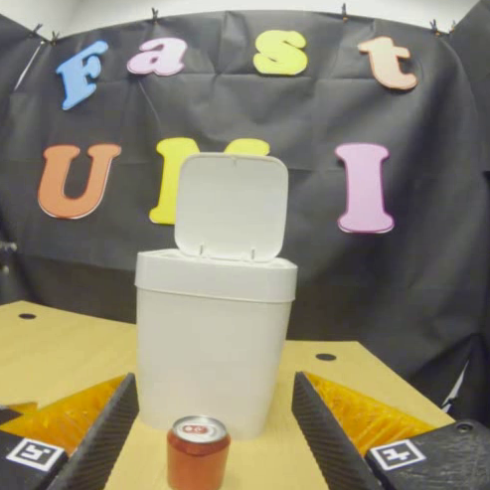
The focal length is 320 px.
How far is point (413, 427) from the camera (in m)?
0.082
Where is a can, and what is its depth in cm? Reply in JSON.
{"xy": [196, 436], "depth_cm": 25.7}
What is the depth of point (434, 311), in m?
0.774
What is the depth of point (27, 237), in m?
1.000
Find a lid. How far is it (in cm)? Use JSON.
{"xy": [231, 191], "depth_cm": 54.4}
